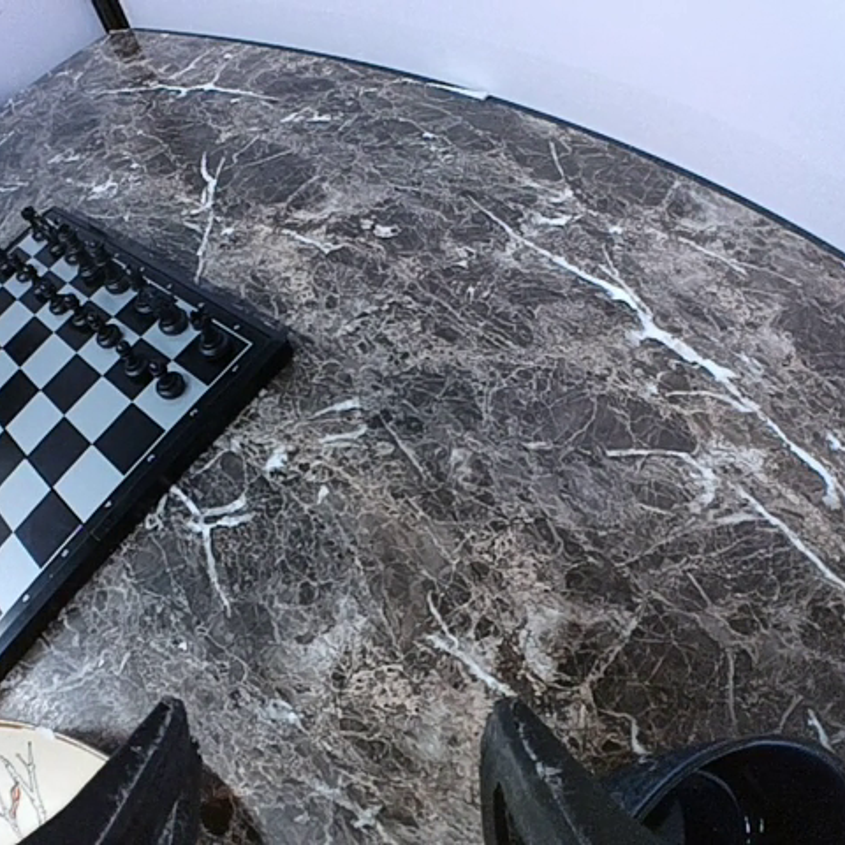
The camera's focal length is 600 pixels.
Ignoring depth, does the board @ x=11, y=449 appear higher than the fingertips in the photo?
yes
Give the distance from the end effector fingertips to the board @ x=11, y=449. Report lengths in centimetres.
29.2
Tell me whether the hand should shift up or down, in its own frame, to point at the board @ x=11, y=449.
down
